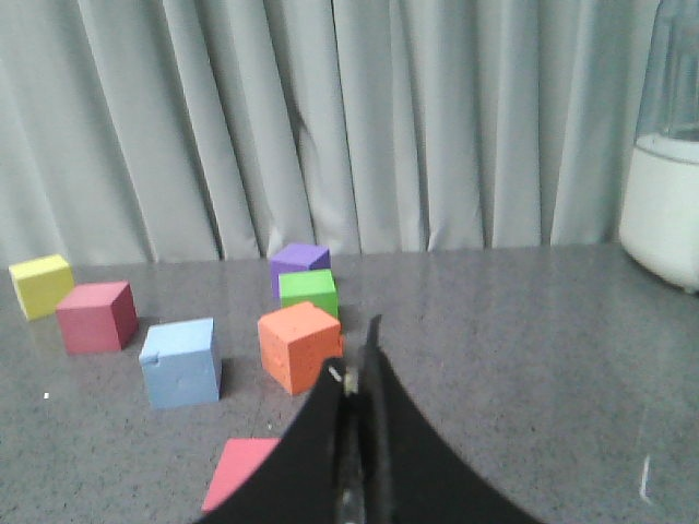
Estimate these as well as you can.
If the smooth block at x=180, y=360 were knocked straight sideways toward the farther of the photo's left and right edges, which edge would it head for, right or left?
Right
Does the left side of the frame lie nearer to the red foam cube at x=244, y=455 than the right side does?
Yes
